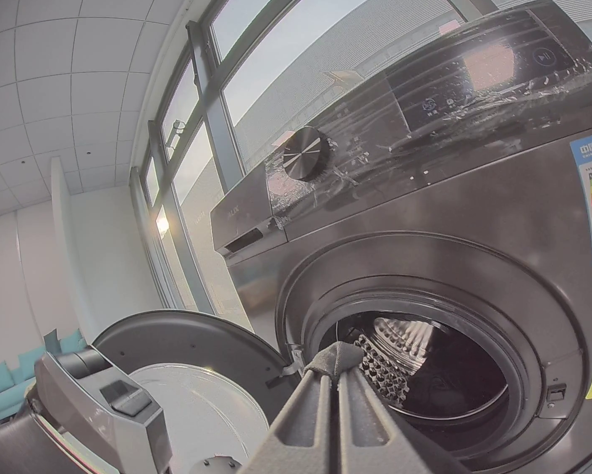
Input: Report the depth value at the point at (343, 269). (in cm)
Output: I'd say 25.1 centimeters.
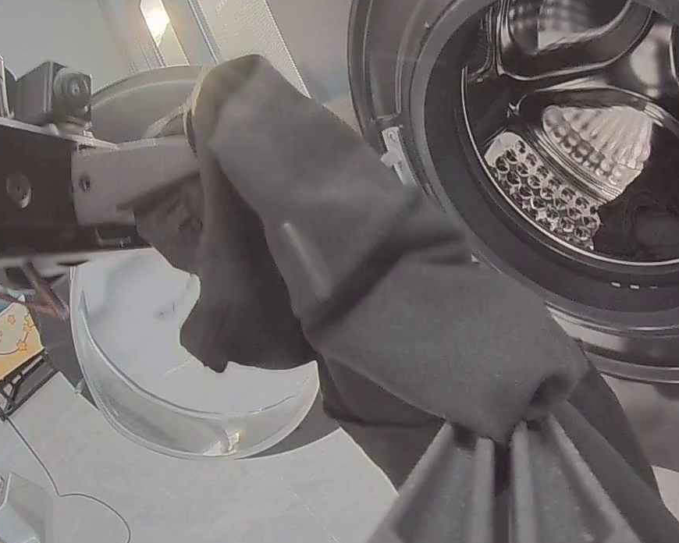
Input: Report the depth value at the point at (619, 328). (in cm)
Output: I'd say 31.1 centimeters.
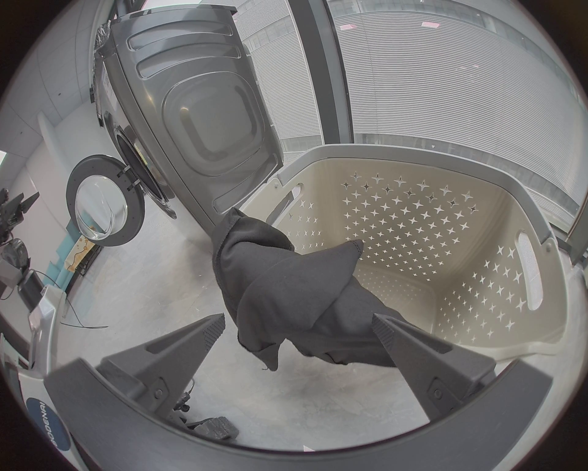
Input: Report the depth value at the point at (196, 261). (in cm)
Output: I'd say 67.6 centimeters.
